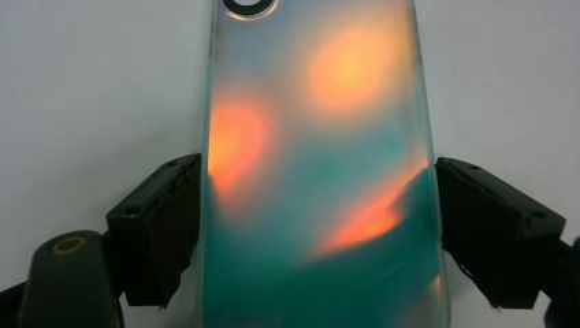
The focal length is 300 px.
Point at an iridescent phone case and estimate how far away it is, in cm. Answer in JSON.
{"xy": [319, 256], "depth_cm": 8.1}
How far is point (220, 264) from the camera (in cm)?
8.1
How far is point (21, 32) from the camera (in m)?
0.117
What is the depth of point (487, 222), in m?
0.067
